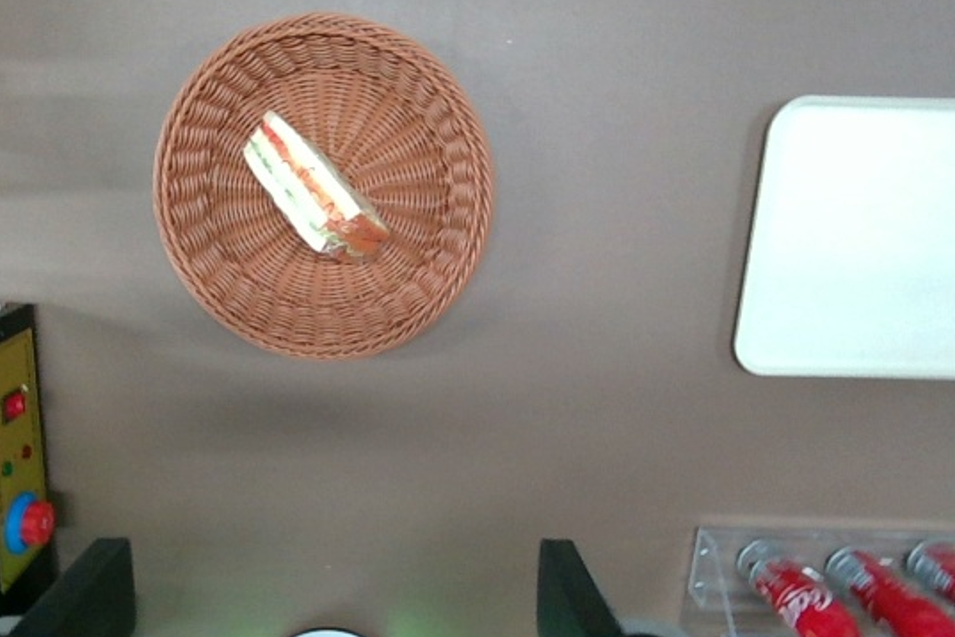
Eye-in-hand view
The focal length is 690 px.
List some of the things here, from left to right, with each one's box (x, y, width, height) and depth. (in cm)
round wicker basket: [155, 12, 338, 347], 61.4 cm
wrapped sandwich: [244, 110, 145, 150], 54.0 cm

